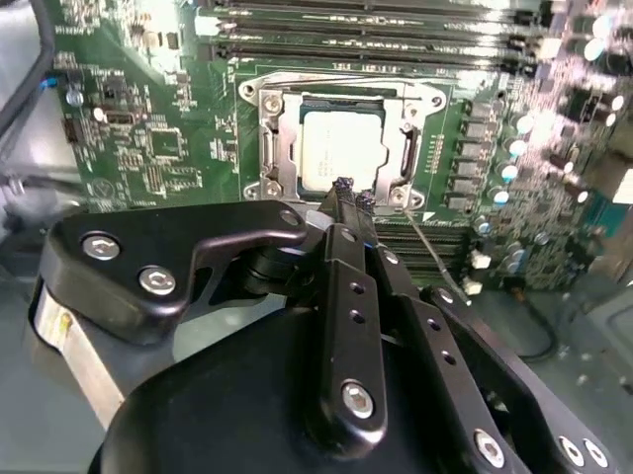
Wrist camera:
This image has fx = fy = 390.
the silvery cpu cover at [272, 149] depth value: 20.4 centimeters
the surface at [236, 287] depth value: 10.8 centimeters
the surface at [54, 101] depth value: 21.0 centimeters
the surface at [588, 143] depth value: 20.7 centimeters
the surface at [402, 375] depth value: 8.2 centimeters
